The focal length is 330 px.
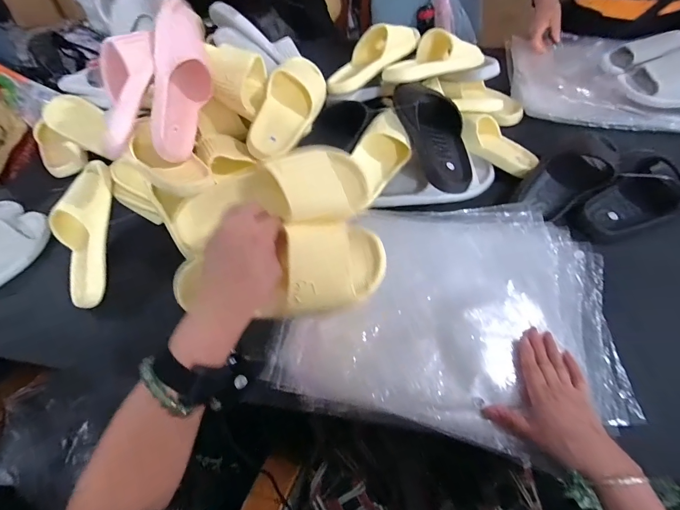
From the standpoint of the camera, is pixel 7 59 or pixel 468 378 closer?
pixel 468 378

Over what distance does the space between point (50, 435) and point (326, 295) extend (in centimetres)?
67.3

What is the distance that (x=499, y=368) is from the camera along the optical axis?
17.92 inches

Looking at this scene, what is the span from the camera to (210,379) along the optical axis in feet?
1.021

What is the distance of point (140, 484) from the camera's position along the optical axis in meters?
0.280

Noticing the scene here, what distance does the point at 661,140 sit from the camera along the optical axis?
688 mm

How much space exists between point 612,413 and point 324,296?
39.9 centimetres

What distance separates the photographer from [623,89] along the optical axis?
0.683 m

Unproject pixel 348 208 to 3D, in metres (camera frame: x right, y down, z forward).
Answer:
(0.010, -0.057, 0.403)

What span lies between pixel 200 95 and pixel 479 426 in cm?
62.6

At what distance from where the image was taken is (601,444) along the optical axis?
36.8 centimetres

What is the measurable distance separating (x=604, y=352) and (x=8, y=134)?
1.226 meters

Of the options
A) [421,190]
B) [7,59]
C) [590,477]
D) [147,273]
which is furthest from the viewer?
[7,59]

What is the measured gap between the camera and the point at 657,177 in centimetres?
56.2

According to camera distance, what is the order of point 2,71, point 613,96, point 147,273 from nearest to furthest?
point 147,273 < point 613,96 < point 2,71

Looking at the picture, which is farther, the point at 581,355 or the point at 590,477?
the point at 581,355

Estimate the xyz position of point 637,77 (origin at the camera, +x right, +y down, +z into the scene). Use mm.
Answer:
(617, -367, 680)

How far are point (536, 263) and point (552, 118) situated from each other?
40.2 cm

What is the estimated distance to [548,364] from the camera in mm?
442

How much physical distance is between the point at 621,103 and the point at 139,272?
0.996 meters

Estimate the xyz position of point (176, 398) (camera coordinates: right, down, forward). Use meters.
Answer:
(-0.144, 0.127, 0.289)

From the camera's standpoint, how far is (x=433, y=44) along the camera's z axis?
678 millimetres

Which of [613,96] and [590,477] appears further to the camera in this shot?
[613,96]
